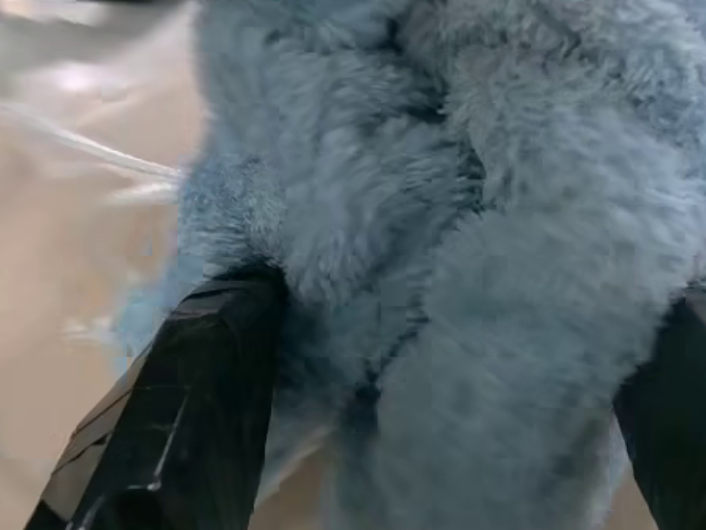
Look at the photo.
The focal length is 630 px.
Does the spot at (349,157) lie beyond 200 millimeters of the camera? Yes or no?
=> no
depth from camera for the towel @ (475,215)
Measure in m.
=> 0.077 meters
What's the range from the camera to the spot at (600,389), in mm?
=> 74 millimeters
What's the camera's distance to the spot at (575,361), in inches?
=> 2.8 inches
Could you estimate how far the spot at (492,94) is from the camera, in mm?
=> 77 millimeters
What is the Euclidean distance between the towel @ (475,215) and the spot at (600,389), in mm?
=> 26 millimeters
